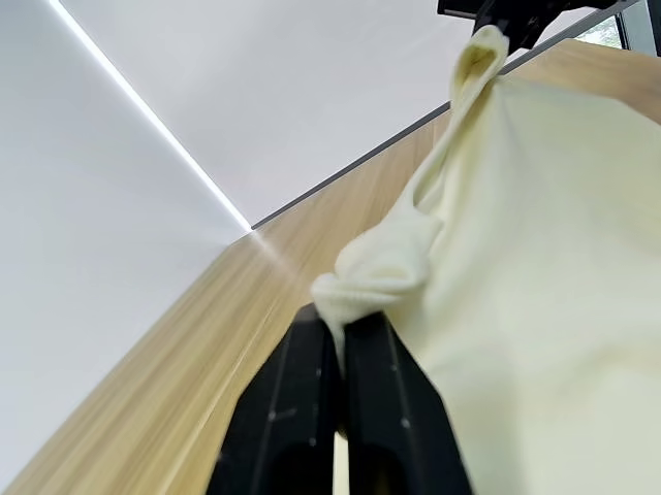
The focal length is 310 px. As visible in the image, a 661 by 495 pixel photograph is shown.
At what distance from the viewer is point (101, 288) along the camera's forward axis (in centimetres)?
62.7

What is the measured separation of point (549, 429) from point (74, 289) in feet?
2.433

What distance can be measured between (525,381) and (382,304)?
143 mm

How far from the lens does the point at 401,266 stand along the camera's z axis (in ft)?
0.252

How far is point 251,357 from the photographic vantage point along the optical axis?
1.207ft

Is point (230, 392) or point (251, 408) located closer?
point (251, 408)

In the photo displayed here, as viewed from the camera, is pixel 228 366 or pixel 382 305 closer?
pixel 382 305

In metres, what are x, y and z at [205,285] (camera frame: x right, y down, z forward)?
(-0.310, 0.038, 0.742)

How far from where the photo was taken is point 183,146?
33.41 inches

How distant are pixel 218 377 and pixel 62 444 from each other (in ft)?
1.110

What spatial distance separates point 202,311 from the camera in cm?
60.1

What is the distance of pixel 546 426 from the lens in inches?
5.96

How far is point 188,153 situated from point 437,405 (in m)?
0.963

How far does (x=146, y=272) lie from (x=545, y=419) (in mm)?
771

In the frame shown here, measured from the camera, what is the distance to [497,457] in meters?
0.152

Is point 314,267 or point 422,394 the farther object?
point 314,267

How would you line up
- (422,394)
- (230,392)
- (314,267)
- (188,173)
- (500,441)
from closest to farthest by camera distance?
(422,394) < (500,441) < (230,392) < (314,267) < (188,173)

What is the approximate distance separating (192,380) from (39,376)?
334 mm

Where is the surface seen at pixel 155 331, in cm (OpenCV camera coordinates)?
(-39.3, 13.7, 68.4)

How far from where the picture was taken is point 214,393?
1.156ft

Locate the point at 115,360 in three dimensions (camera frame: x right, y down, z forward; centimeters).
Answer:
(-43.6, 18.1, 62.0)

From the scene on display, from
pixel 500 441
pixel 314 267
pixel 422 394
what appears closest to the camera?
pixel 422 394

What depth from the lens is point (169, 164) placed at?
81.7 centimetres
